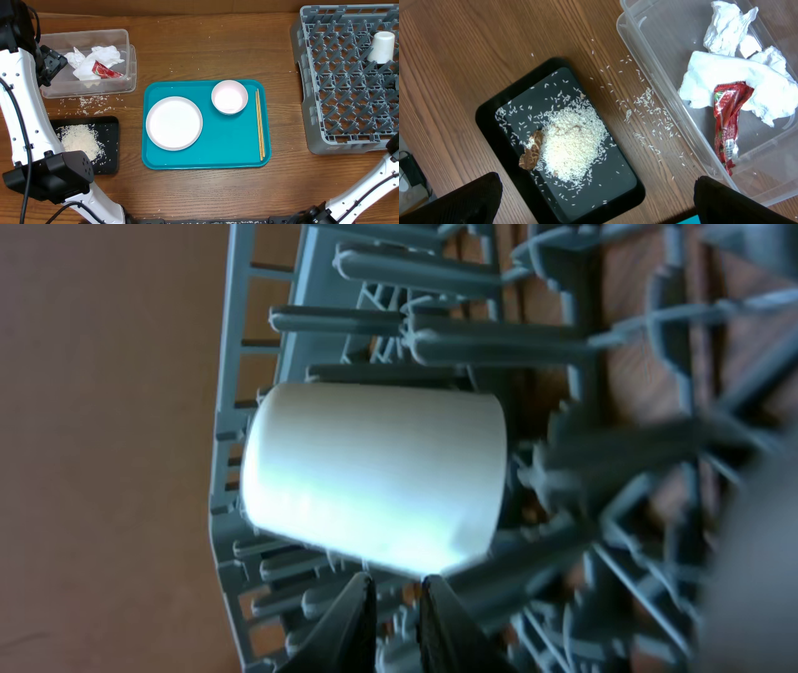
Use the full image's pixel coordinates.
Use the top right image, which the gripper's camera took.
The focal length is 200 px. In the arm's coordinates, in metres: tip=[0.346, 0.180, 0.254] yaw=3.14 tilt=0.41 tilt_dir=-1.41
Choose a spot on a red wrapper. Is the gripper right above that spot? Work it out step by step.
Red wrapper: at (726, 118)
Spot straight below the gripper: (608, 124)
Error right in the picture ≈ 0.174 m
Error up in the picture ≈ 0.016 m
Picture right, in the arm's axes = (cos(yaw), sin(yaw)) = (cos(3.14), sin(3.14)) = (-1.000, 0.002)
Picture up, in the arm's axes = (-sin(yaw), cos(yaw)) = (-0.002, -1.000)
Move = error right * picture right + error up * picture up = 0.174 * (-1.000, 0.002) + 0.016 * (-0.002, -1.000) = (-0.174, -0.016) m
New position = tip + move = (0.346, 0.180) + (-0.174, -0.016) = (0.172, 0.164) m
Distance to move = sqrt((-0.174)^2 + (-0.016)^2) = 0.175 m
Lined up (within 0.02 m)? 0.175 >= 0.02, so no
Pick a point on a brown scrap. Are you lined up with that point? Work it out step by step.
Brown scrap: at (531, 152)
Spot straight below the gripper: (608, 124)
Error right in the picture ≈ -0.133 m
Error up in the picture ≈ -0.050 m
Picture right, in the arm's axes = (cos(yaw), sin(yaw)) = (cos(3.14), sin(3.14)) = (-1.000, 0.002)
Picture up, in the arm's axes = (-sin(yaw), cos(yaw)) = (-0.002, -1.000)
Move = error right * picture right + error up * picture up = -0.133 * (-1.000, 0.002) + (-0.050) * (-0.002, -1.000) = (0.133, 0.050) m
New position = tip + move = (0.346, 0.180) + (0.133, 0.050) = (0.479, 0.230) m
Distance to move = sqrt(0.133^2 + 0.050^2) = 0.142 m
Lined up (within 0.02 m)? 0.142 >= 0.02, so no
